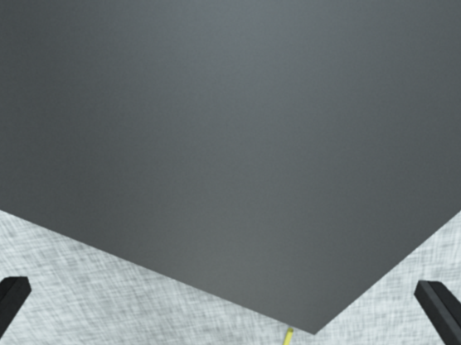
Question: How far must the arm move sideways so the gripper is aligned with the box seen at (233, 136)? In centimeters, please.
Answer: right by 0.5 centimetres

Question: How far must the arm move sideways so the gripper is aligned with the spot at (157, 12)? In centimeters, please.
Answer: left by 2.8 centimetres

Question: How far must the arm move sideways so the gripper is aligned with the spot at (86, 46)? In centimeters, please.
Answer: left by 6.0 centimetres

Question: How far must the arm move sideways so the gripper is aligned with the spot at (444, 128)? In centimeters, please.
Answer: right by 10.9 centimetres

